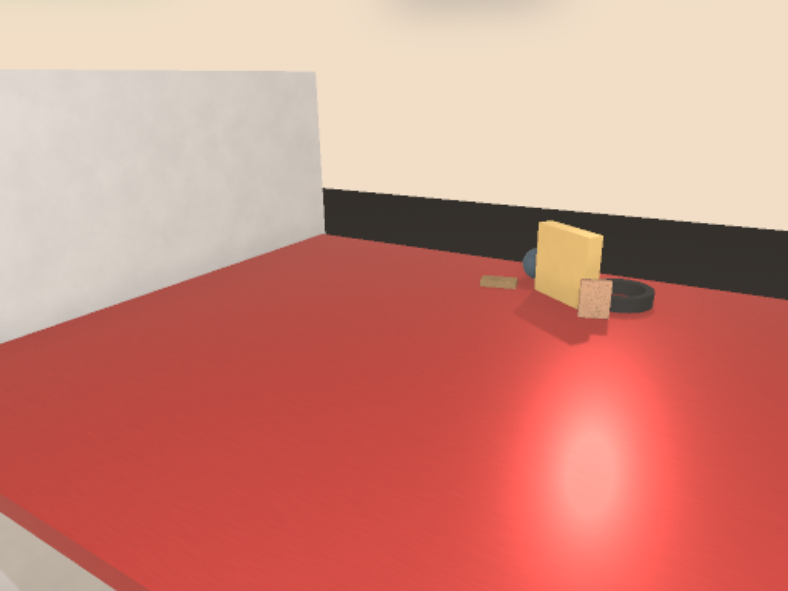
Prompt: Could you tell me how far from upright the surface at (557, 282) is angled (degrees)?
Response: 0

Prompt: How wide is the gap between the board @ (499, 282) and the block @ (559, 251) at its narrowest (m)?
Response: 0.03

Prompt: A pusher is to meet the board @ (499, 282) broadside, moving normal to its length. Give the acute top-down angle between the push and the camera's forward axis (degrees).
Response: 18

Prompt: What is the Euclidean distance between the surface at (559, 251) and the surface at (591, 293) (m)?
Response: 0.10

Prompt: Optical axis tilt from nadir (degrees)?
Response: 70

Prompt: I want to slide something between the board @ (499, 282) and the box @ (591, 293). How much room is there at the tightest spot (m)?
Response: 0.14

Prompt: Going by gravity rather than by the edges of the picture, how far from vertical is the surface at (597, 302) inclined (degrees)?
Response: 0

